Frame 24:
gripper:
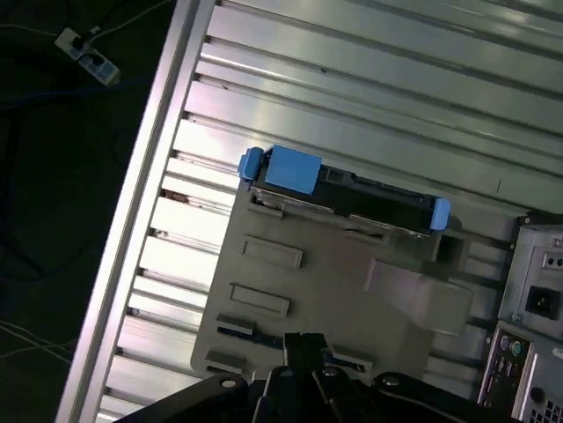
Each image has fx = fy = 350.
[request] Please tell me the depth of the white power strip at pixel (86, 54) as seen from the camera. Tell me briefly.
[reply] Approximately 114.9 cm.
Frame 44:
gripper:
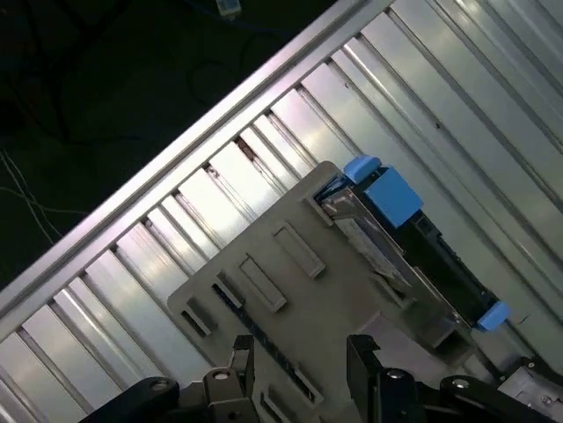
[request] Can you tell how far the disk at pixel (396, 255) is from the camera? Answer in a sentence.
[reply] The disk at pixel (396, 255) sits about 19.8 cm away.
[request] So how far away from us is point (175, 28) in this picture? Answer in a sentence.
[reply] That's 116.5 cm.
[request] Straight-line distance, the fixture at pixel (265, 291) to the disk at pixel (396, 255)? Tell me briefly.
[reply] ~15.5 cm
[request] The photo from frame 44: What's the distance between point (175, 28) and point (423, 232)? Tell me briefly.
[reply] Best guess: 124.6 cm.
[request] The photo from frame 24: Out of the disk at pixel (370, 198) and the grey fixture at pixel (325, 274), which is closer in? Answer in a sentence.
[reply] The disk is in front.
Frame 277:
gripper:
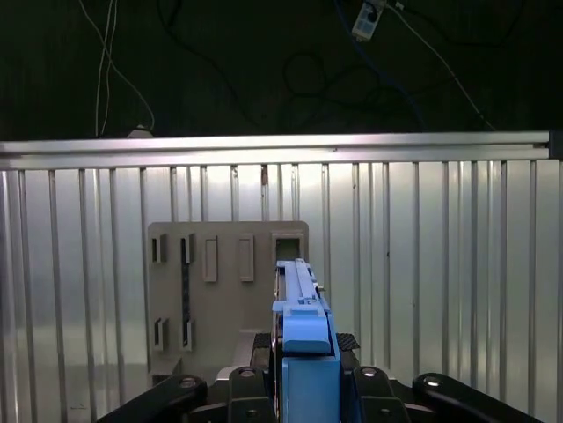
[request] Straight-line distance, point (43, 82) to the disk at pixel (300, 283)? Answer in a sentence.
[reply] They're about 148.4 cm apart.
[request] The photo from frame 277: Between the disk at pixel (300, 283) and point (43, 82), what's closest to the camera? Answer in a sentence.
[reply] It's the disk at pixel (300, 283).
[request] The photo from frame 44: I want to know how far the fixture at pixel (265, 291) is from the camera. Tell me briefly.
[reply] Somewhere near 32.2 cm.
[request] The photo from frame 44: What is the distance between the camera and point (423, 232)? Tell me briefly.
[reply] Depth: 18.5 cm.
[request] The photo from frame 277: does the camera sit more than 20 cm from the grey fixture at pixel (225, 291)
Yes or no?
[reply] yes
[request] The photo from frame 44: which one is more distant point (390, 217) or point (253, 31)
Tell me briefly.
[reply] Farther: point (253, 31)
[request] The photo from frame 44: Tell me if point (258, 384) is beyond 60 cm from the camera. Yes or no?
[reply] no
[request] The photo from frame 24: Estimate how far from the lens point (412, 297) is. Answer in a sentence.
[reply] I'd estimate 20.8 cm.
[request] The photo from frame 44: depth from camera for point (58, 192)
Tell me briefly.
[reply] Looks like 116.3 cm.
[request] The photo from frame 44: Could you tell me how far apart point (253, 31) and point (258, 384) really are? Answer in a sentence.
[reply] It's about 115.5 cm.
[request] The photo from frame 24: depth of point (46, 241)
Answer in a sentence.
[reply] Point (46, 241) sits about 115.5 cm away.
